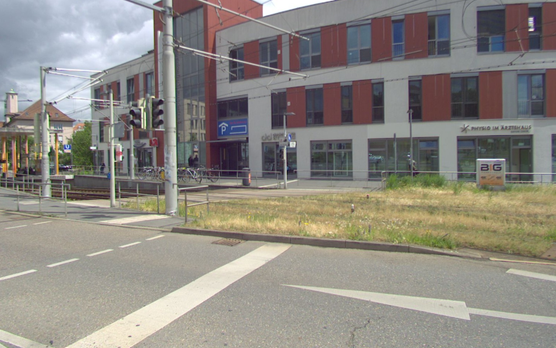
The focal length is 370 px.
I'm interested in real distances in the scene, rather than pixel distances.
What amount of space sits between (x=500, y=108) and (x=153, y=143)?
1096 inches

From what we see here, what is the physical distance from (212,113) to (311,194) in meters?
16.5

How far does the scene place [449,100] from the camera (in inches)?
961

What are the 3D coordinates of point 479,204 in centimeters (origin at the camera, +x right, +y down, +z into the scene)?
(661, 95, 1298)

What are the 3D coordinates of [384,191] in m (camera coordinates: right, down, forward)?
(4.98, 0.77, 18.13)

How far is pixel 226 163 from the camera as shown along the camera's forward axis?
36.1m

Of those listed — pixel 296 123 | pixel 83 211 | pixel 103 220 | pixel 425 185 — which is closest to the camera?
pixel 103 220

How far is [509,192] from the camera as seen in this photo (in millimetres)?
16956

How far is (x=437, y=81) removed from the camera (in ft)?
80.3

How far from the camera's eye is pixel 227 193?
18.8 m

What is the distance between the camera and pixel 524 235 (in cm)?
775

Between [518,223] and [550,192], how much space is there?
9599mm

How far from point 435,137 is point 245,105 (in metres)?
14.1

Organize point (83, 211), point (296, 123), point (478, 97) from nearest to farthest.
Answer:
point (83, 211)
point (478, 97)
point (296, 123)

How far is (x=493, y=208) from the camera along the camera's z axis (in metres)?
11.7

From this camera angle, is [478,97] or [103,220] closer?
[103,220]

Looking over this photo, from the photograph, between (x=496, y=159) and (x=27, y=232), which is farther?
(x=496, y=159)

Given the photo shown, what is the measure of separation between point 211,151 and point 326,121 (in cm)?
1021

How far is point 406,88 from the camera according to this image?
24821mm

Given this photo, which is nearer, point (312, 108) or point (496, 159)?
point (496, 159)

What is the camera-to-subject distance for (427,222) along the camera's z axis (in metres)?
9.18

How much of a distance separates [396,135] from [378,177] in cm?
296

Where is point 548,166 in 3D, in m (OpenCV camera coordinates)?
(16.39, -0.52, 24.19)
